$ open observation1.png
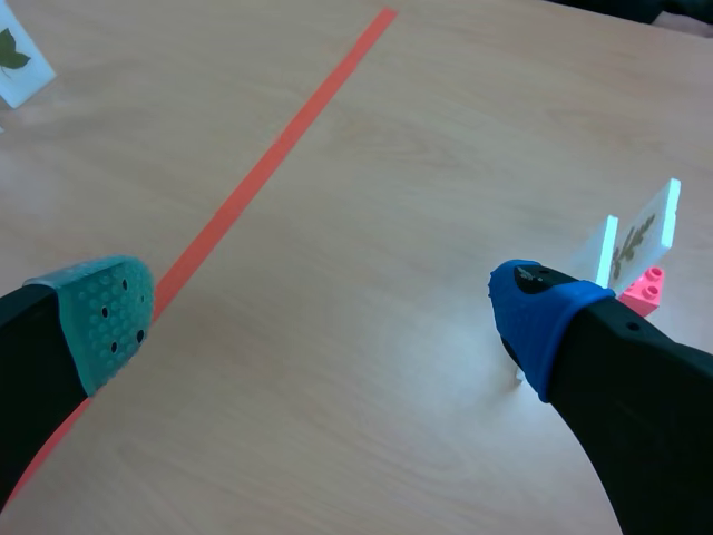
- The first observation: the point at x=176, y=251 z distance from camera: 36.8 centimeters
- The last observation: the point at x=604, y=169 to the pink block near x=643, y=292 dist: 13.8 centimeters
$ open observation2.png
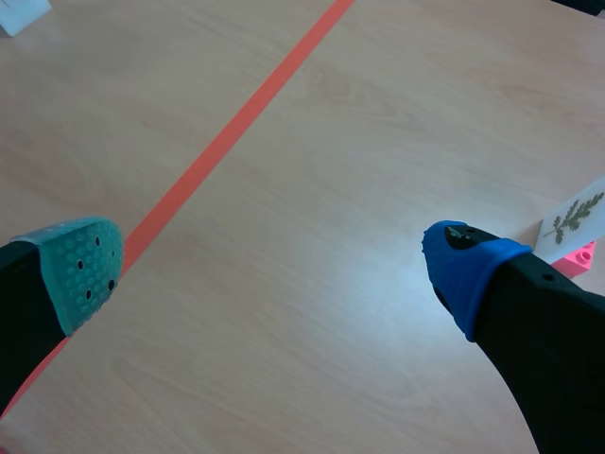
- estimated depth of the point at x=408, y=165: 36.4 centimeters
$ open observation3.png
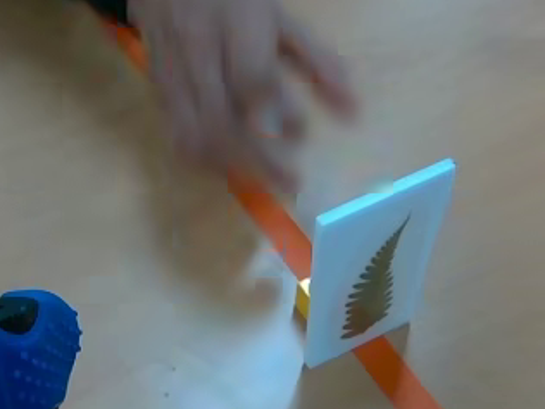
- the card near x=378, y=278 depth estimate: 28.9 centimeters
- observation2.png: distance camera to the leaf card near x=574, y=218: 28.5 centimeters
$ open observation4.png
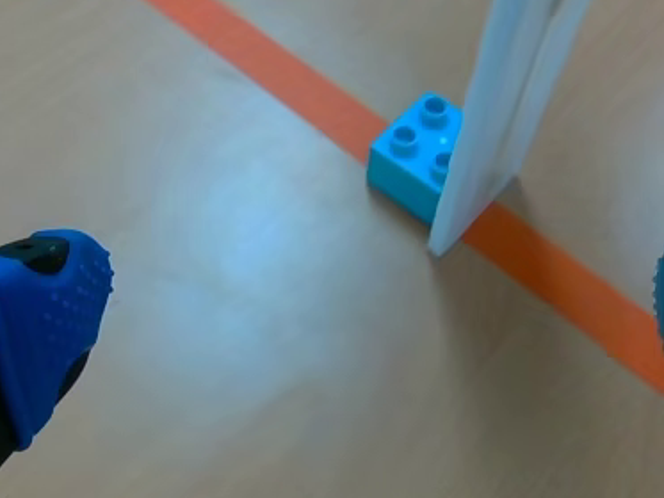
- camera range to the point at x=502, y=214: 22.3 centimeters
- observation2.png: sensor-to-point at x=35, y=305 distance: 8.1 centimeters
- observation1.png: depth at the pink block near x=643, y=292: 30.9 centimeters
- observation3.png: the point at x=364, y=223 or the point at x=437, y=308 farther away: The point at x=437, y=308
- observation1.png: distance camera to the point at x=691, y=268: 34.2 centimeters
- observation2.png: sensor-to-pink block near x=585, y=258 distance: 30.7 centimeters
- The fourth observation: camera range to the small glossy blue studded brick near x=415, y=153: 21.3 centimeters
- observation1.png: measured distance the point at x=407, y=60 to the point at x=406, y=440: 39.3 centimeters
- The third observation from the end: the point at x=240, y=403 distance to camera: 27.0 centimeters
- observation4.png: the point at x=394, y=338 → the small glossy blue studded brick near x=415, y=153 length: 5.6 centimeters
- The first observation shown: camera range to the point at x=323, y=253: 36.2 centimeters
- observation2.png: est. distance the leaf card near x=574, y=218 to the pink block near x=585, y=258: 4.8 centimeters
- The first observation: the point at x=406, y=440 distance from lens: 28.9 centimeters
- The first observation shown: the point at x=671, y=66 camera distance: 45.9 centimeters
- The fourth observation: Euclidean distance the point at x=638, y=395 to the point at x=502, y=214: 6.6 centimeters
